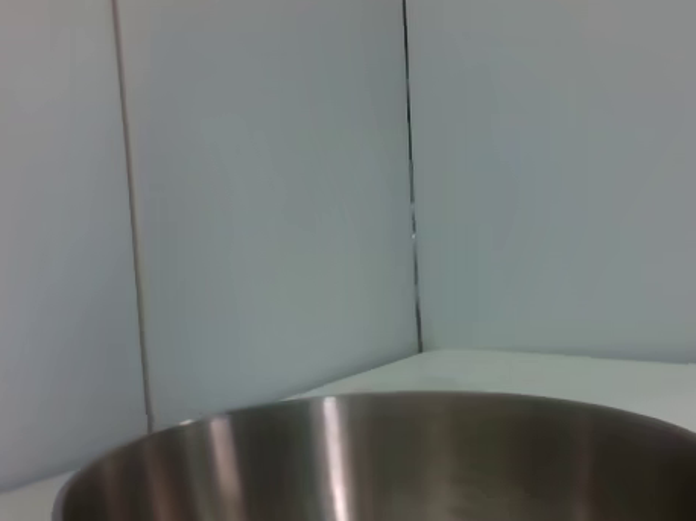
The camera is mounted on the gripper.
depth of the spot at pixel <382, 158>
Answer in metres.
Answer:
0.918
Out of the spot at pixel <96, 18> and the spot at pixel <462, 132>, which is closer in?
Answer:
spot at pixel <96, 18>
Give the depth of the spot at pixel <470, 97> relative to the camera. Answer in metres.
Answer:
0.923
